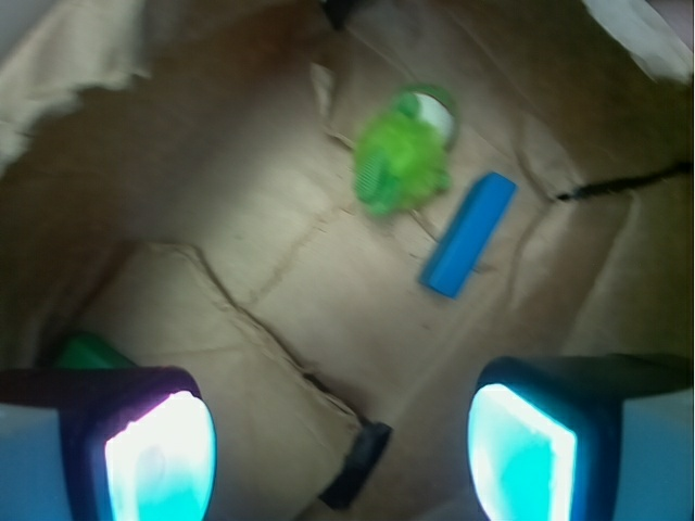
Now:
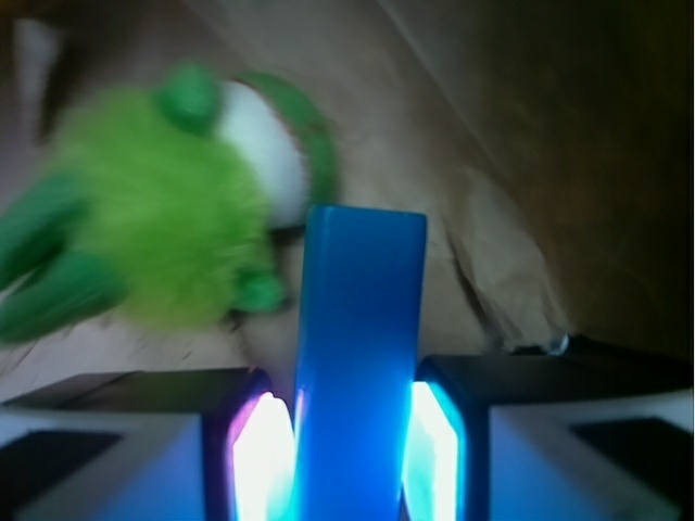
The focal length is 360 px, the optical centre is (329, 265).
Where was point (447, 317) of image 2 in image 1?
[519, 192]
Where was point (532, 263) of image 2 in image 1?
[559, 155]
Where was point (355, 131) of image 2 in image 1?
[462, 101]
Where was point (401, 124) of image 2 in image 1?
[486, 94]
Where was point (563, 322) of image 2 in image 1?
[578, 180]
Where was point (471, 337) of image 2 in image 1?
[533, 200]
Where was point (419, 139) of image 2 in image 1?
[496, 101]
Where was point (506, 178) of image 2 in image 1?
[542, 115]
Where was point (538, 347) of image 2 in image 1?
[565, 194]
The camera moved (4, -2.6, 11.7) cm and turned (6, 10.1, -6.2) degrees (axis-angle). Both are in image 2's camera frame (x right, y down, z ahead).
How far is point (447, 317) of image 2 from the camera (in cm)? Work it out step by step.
Same point in image 1: (519, 192)
Lens distortion: small
With the camera's turn undone = (519, 192) rotated by (-6, -10.1, 6.2) degrees = (446, 250)
Shift in y = 250 - 317 = -67 px
Pixels from centre = 250 - 265 = -15 px
Depth = (focal length × move down - pixels from centre × move ahead) / shift = (360 × (-2.6) - (-15) × 11.7) / (-67) = (-936 - (-175.5)) / (-67) = -760.5 / (-67) = 11.4 cm
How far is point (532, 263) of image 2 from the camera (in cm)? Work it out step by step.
Same point in image 1: (559, 155)
Lens distortion: too large to triangulate
Estimated depth ≈ 9.1 cm
